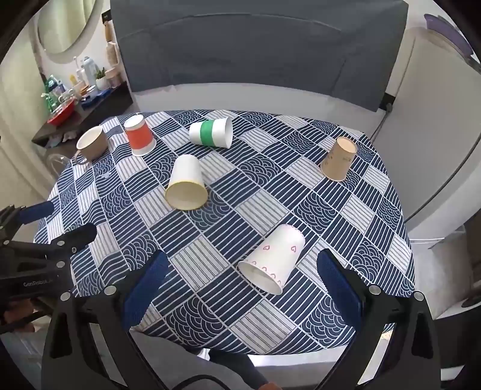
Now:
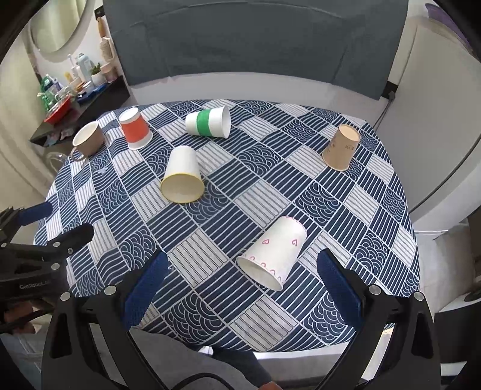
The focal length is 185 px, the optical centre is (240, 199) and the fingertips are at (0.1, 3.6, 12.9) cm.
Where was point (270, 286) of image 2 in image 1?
[270, 291]
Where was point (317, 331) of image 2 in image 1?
[314, 334]
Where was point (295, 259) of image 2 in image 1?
[294, 265]
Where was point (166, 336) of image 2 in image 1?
[166, 340]
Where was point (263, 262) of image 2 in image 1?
[264, 267]
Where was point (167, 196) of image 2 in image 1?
[171, 203]
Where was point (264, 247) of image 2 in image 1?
[265, 252]
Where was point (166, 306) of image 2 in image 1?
[168, 309]
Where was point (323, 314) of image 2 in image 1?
[321, 318]
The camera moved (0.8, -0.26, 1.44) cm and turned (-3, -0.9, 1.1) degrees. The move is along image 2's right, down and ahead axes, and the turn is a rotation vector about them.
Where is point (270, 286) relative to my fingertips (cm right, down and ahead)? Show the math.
Match in image 1: (270, 291)
Lens distortion: too large to triangulate
Depth ~ 24.9 cm
Right of the camera ~ 4.5 cm
Down from the camera ~ 12.9 cm
From the fingertips = (right, down, depth) - fingertips = (4.5, 12.9, 24.9) - (0.1, 3.6, 12.9) = (4.4, 9.3, 12.0) cm
If I closed now, would that point be between the fingertips? no
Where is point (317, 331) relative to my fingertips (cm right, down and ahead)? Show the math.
Match in image 1: (314, 334)
Lens distortion: too large to triangulate
Depth ~ 21.4 cm
Right of the camera ~ 11.9 cm
Down from the camera ~ 20.6 cm
From the fingertips = (right, down, depth) - fingertips = (11.9, 20.6, 21.4) - (0.1, 3.6, 12.9) = (11.8, 17.0, 8.5) cm
If I closed now, would that point be between the fingertips? no
